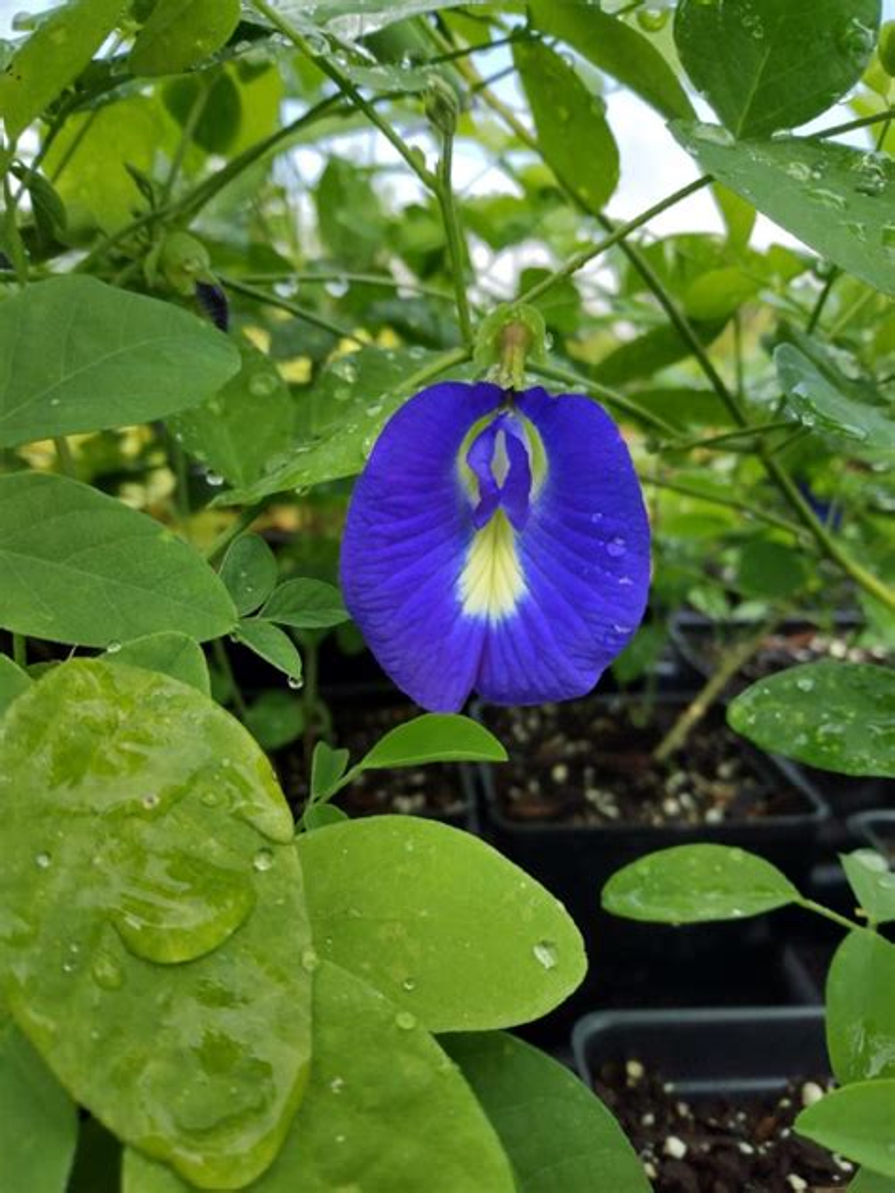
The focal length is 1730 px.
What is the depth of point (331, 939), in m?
0.21
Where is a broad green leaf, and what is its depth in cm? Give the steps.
Location: (439, 922)
Edges: (299, 850), (571, 990)
Size in the image = √((571 − 299)² + (990 − 850)²) = 306 px
Real size ≈ 3.7 cm
Depth = focal length × real size / size in the image = 1730 × 3.7 / 306 = 20.9 cm
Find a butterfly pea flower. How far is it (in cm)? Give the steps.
Location: (497, 548)
Edges: (482, 695), (516, 393)
Size in the image = √((516 − 482)² + (695 − 393)²) = 304 px
Real size ≈ 4.3 cm
Depth = focal length × real size / size in the image = 1730 × 4.3 / 304 = 24.5 cm
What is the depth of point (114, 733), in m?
0.20
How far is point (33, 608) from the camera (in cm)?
22.0
